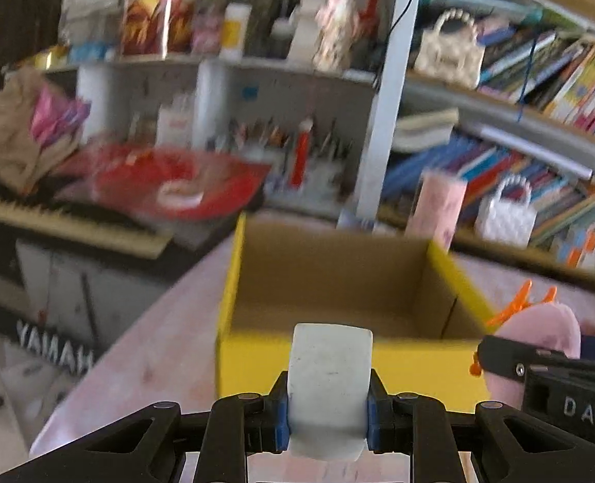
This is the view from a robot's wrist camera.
(1) Please tell me whether the white block or the point at column 401, row 55 is farther from the camera. Format: JSON
Solution: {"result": "point at column 401, row 55"}
(2) Tell me how far into the scene the point at column 551, row 237 sits, measured from the camera. (Unit: meters) Format: JSON
Solution: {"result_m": 0.732}
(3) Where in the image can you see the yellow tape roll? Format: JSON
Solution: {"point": null}
(4) At which pixel can you see the keyboard, and how far away, in meters? Format: JSON
Solution: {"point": [47, 219], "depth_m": 0.614}
(5) Find the open yellow box. Give the pixel, then the depth in meters. Format: JSON
Solution: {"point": [278, 291], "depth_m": 0.461}
